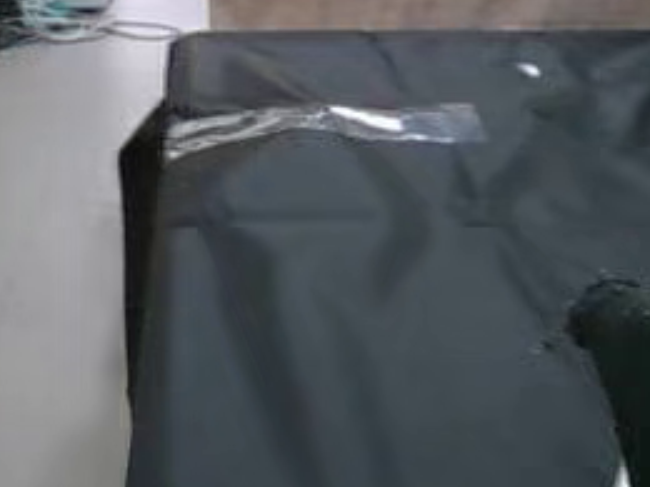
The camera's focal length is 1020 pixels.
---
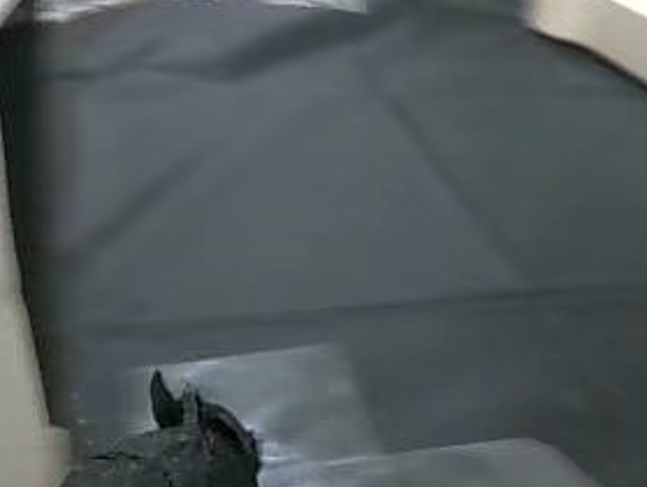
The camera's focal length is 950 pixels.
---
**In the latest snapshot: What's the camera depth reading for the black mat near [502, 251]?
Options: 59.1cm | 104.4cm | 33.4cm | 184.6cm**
33.4cm

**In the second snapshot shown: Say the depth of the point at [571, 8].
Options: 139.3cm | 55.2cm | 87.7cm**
55.2cm

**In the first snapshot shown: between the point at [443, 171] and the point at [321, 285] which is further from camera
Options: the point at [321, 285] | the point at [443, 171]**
the point at [443, 171]

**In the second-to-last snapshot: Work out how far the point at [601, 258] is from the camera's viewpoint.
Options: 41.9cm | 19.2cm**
41.9cm

